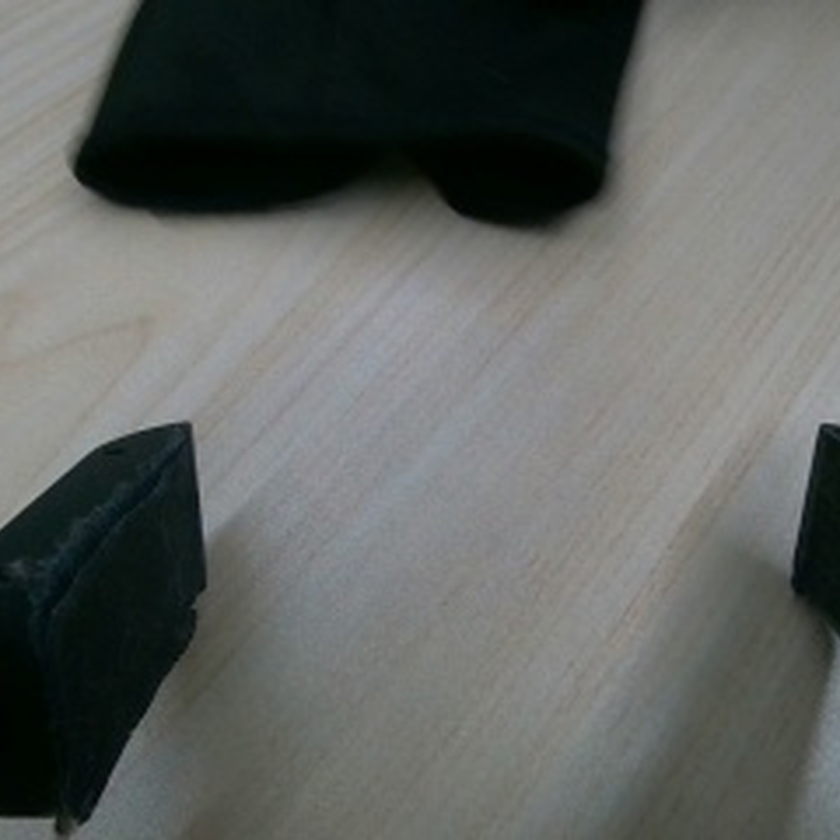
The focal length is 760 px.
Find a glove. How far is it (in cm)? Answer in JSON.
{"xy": [358, 106], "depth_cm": 14.1}
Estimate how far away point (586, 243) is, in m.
0.13
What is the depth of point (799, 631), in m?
0.10
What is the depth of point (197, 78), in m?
0.14
